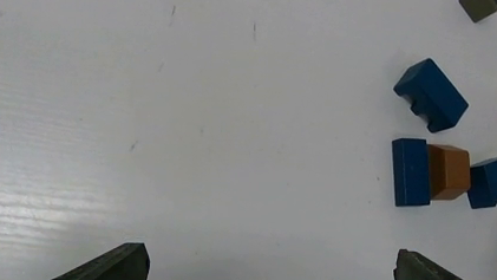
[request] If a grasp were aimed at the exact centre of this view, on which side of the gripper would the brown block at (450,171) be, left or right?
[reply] Right
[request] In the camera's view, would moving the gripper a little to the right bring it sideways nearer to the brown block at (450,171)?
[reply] Yes
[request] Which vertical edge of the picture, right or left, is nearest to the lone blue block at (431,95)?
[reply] Right
